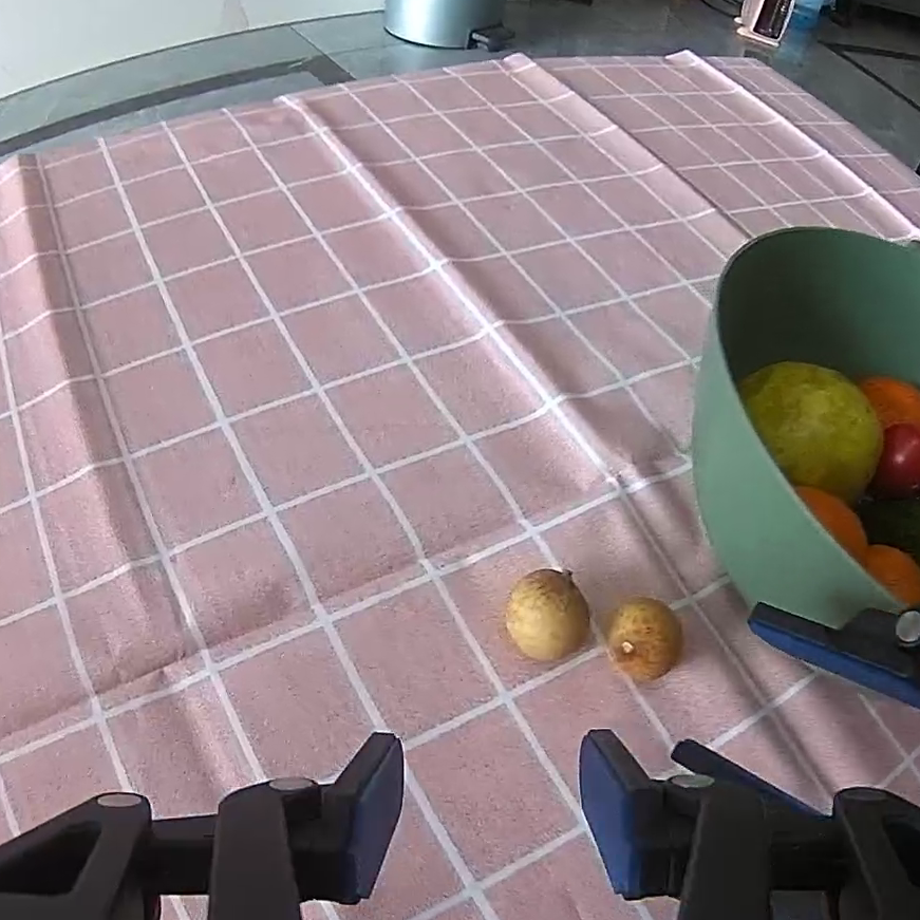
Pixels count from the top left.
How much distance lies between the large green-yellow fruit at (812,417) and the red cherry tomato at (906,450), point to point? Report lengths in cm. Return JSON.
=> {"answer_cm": 5.3}
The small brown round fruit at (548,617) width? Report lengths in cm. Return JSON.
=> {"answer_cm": 2.5}
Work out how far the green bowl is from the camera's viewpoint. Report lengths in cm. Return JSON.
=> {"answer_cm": 29.7}
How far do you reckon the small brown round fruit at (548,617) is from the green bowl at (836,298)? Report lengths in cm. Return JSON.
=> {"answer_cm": 19.1}
